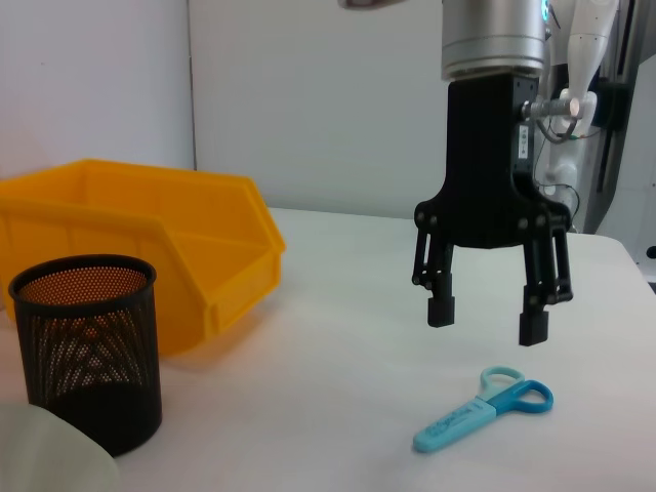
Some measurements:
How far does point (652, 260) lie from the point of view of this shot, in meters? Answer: Approximately 1.977m.
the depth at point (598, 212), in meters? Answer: Approximately 1.958m.
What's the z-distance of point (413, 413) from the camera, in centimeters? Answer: Approximately 43.5cm.
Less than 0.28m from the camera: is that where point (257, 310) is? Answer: No.
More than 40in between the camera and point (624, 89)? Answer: Yes.
